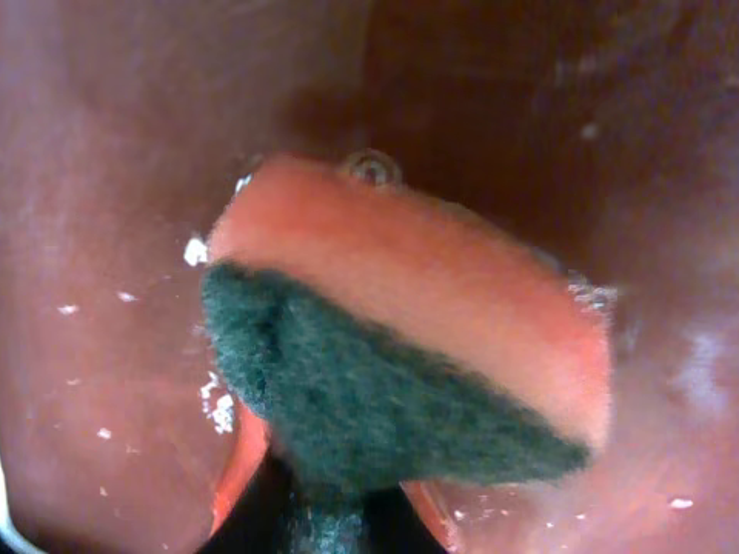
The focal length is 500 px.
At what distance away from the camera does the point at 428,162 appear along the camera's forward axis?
68mm

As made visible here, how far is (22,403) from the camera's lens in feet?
0.356

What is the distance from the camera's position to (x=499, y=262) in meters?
0.066

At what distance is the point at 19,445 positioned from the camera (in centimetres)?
11.8

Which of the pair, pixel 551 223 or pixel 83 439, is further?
pixel 83 439

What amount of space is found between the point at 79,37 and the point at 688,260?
3.42 inches

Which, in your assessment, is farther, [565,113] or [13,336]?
[13,336]

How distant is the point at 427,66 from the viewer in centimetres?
6.2

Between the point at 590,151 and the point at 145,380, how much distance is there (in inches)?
3.49

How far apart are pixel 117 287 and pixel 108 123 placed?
3.0 centimetres

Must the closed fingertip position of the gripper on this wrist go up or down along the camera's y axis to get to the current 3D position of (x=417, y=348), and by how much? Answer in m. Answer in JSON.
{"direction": "up", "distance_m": 0.025}

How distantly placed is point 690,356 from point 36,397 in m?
0.127

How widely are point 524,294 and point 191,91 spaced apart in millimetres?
51

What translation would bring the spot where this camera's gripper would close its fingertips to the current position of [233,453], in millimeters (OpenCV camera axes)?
(-20, 5, 12)

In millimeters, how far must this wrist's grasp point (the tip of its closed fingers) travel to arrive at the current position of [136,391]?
41

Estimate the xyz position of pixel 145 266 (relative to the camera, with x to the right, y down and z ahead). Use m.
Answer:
(-0.038, -0.002, 0.083)

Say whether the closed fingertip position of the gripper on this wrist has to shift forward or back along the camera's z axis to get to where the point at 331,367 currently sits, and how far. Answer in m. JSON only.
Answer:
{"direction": "back", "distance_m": 0.031}

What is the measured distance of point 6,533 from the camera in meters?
0.138

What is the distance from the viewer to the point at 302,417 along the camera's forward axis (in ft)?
0.223

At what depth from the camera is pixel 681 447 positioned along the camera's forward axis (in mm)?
88

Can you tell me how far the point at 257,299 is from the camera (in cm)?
6.2

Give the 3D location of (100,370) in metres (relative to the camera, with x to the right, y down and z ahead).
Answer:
(-0.056, 0.019, 0.099)

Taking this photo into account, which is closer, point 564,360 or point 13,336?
point 564,360

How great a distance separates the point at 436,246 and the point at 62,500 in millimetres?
131

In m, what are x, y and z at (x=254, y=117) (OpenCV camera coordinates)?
(-0.016, -0.022, 0.067)
